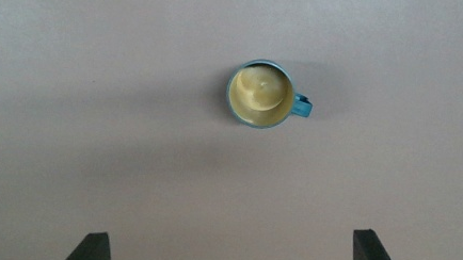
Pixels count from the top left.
Does the handle at column 302, row 109 lie left or right of the jaws? Answer: That's right.
Does the extended centerline of the gripper come within 4.2 cm of the cup at column 264, row 98? (yes/no) Answer: yes
